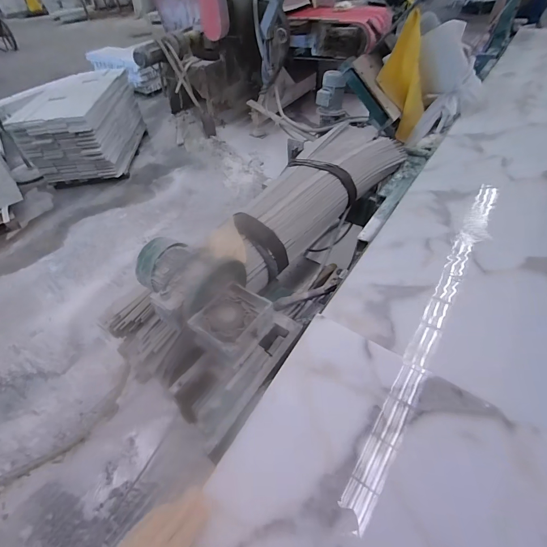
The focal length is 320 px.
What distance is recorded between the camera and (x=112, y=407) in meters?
1.366

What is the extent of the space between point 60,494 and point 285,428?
44.71 inches

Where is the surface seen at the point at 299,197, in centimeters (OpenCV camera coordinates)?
(8.3, -26.2, 107.9)

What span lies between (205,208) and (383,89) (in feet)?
4.487

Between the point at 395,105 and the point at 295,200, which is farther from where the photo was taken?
the point at 395,105

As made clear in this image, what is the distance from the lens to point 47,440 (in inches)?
49.67

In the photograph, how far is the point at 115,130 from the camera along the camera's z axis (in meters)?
2.413

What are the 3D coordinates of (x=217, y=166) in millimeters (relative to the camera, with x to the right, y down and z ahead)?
(-470, -875, 2502)

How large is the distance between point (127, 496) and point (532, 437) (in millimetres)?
1250

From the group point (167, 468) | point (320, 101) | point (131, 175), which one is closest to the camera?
point (167, 468)

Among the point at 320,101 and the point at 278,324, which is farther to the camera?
the point at 320,101

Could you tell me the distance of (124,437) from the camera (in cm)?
129.7

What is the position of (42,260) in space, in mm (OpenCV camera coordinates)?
(-1534, -94, 1987)

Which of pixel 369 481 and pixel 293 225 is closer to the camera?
pixel 369 481

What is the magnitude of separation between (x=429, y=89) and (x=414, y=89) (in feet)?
0.408

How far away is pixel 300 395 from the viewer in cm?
61.1

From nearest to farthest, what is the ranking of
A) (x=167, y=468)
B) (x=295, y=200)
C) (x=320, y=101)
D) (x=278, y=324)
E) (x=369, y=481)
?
(x=369, y=481)
(x=278, y=324)
(x=295, y=200)
(x=167, y=468)
(x=320, y=101)

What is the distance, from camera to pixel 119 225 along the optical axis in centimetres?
218.4

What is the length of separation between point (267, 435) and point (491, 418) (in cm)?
36.5

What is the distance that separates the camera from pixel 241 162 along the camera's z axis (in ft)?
8.141

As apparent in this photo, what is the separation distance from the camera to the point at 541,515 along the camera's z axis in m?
0.497

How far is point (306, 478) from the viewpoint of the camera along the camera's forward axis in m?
0.536

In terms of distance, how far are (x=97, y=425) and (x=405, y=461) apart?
1278 millimetres
